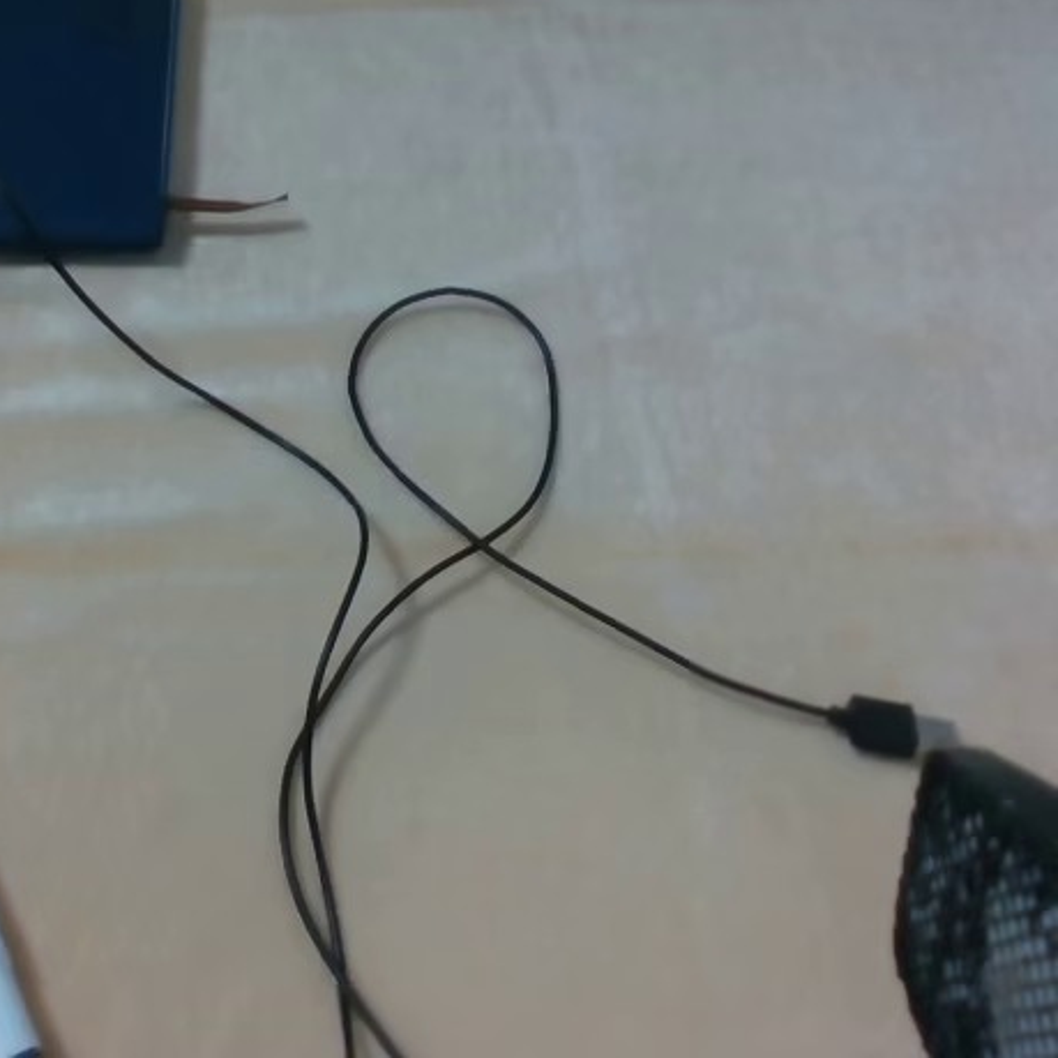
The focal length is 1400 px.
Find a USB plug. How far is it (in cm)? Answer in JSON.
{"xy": [879, 724], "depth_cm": 39.6}
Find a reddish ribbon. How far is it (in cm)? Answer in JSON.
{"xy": [231, 206], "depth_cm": 49.6}
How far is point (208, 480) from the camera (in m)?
0.442
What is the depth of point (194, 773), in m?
0.389
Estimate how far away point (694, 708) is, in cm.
40.2
